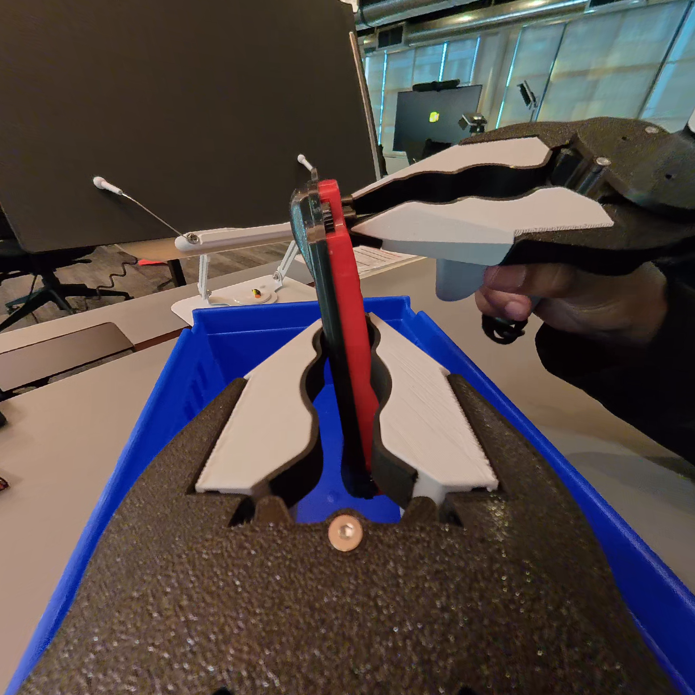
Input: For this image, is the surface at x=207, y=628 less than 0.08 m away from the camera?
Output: yes
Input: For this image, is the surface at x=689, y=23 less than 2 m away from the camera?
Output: no
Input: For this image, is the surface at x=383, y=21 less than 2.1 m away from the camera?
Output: no
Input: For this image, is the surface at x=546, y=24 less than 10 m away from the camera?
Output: yes
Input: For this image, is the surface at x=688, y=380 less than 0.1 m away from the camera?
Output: no
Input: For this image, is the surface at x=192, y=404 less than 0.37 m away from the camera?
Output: yes
